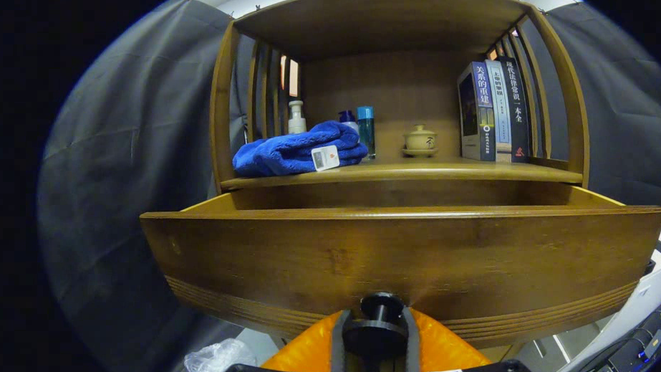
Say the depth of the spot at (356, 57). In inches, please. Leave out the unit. 24.7
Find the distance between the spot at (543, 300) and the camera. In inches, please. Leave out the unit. 3.8
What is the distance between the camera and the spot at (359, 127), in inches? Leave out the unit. 21.9
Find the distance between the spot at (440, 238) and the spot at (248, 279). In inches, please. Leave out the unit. 5.9
